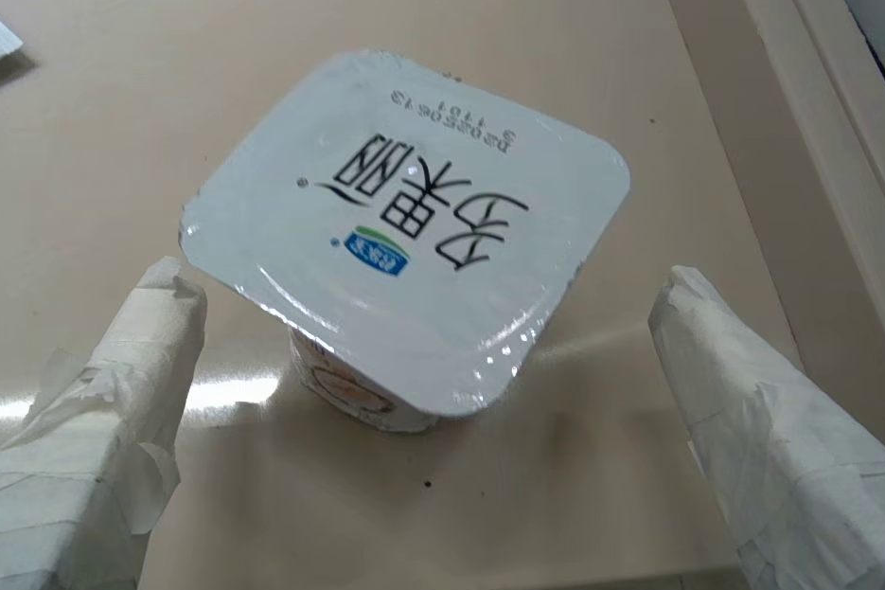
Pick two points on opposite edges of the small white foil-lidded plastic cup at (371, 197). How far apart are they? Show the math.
Physical span ~ 6.2 cm
Edge pixels: (256, 127), (554, 309)
Span in pixels = sqrt((554 - 256)**2 + (309 - 127)**2) = 349 px
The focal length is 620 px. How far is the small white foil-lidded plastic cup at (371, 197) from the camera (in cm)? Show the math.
Distance from the camera = focal length * physical span / span in pixels = 620 * 6.2 / 349 = 11.0 cm
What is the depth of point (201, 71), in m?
0.195
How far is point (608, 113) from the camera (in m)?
0.194
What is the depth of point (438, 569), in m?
0.140
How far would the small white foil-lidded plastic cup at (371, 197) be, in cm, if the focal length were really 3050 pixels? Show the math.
Distance from the camera = focal length * physical span / span in pixels = 3050 * 6.2 / 349 = 54.2 cm
